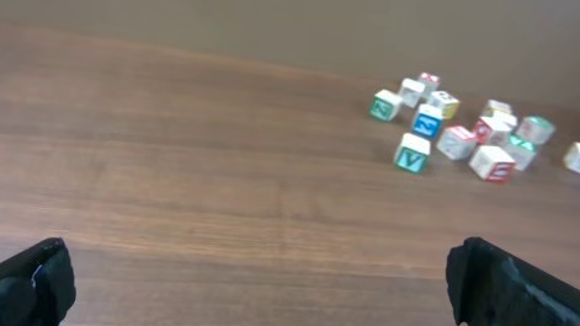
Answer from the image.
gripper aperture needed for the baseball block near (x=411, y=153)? 1.3 inches
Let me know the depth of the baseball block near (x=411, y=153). That's 17.6 inches.
